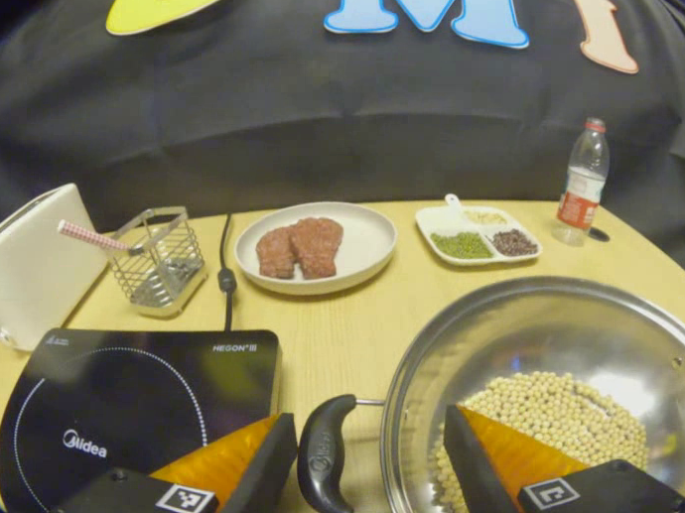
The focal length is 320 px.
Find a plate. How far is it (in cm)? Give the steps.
Location: (366, 248)
Opposite edges: (235, 254), (395, 242)
Apparent size = sqrt((395 - 235)^2 + (254 - 242)^2) = 160 px
Actual size ≈ 19.1 cm
Depth = focal length * actual size / apparent size = 320 * 19.1 / 160 = 38.2 cm
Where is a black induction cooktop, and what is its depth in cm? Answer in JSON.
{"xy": [128, 397], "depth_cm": 15.9}
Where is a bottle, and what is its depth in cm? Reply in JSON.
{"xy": [587, 162], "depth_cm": 32.0}
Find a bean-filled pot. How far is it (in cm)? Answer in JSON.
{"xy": [570, 325], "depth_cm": 20.9}
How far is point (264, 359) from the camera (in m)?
0.196
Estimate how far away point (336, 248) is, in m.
0.372
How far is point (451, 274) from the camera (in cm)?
34.3
